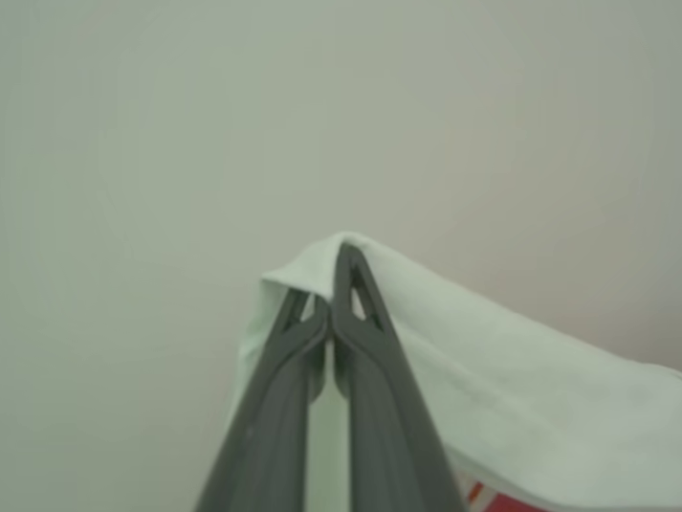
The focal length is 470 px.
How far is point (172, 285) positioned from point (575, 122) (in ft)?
0.963

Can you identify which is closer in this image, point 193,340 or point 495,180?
point 193,340

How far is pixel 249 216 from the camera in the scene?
0.912 feet

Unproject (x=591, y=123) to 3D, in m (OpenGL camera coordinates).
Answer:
(0.179, 0.095, -0.336)

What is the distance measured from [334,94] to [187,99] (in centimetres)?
8.7

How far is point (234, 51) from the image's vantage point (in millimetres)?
261

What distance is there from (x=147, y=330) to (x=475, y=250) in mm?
218

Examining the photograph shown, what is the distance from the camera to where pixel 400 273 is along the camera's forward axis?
117 mm

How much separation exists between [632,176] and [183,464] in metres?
0.375

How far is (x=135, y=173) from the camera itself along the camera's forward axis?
0.834 feet

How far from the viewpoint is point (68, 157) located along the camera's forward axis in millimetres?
242

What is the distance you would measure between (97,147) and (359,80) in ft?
0.518

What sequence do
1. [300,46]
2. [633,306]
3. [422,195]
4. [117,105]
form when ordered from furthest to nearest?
[633,306]
[422,195]
[300,46]
[117,105]

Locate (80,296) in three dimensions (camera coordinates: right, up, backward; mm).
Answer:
(-146, -23, -257)

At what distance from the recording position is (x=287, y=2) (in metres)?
0.272

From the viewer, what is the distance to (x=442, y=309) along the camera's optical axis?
0.119 metres

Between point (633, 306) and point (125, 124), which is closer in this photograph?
point (125, 124)

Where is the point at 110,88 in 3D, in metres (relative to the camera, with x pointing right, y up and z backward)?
(-0.127, 0.091, -0.243)

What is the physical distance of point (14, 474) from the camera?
0.263m

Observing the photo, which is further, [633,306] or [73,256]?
[633,306]

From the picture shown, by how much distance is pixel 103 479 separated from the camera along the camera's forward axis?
0.280 meters

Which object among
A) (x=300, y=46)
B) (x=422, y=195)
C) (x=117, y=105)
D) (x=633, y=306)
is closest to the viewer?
(x=117, y=105)

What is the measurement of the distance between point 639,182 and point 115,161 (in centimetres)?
36.9
